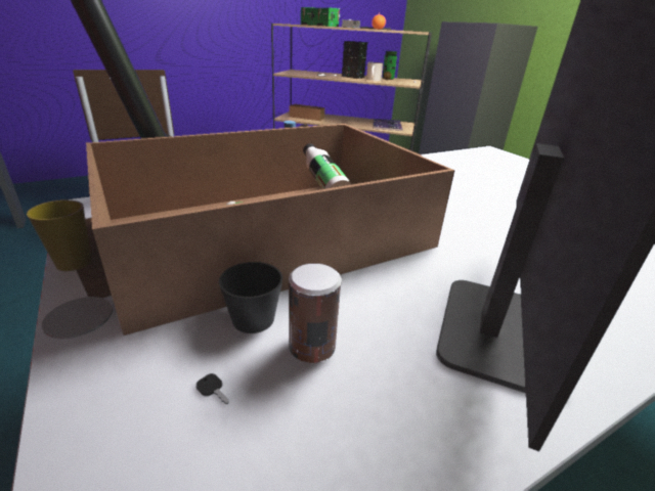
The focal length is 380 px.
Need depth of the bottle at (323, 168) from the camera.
0.805 meters.

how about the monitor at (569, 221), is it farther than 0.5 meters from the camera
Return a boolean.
False

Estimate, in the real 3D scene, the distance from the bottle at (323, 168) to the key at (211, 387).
0.498 meters.

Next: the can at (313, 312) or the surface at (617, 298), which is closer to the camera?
The surface at (617, 298).

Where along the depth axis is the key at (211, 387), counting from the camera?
0.465 meters.

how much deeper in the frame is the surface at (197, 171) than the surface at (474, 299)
0.236 meters.

